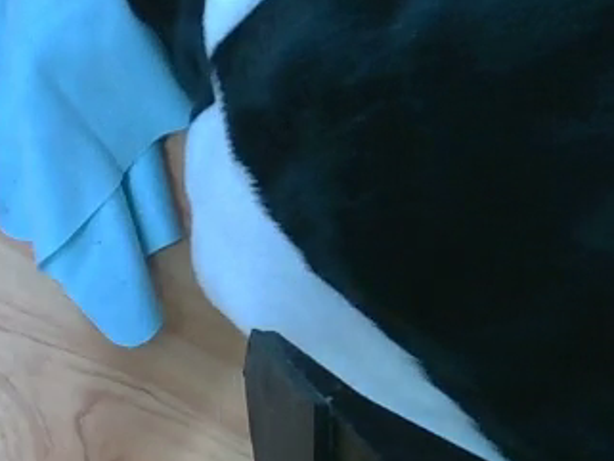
the light-blue cloth at pixel [67, 115] z-depth ... 20.4 cm
pixel [433, 6] z-depth ... 13.2 cm
pixel [572, 234] z-depth ... 12.2 cm
